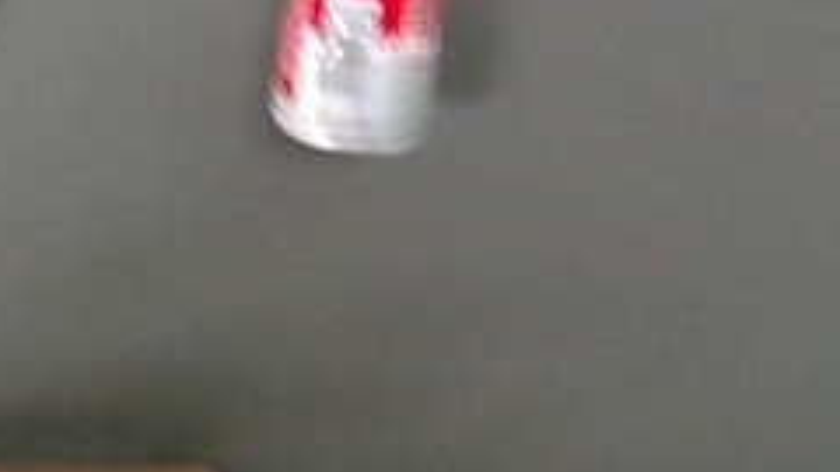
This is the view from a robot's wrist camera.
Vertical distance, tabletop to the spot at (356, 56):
37 millimetres
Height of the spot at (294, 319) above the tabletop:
0 millimetres
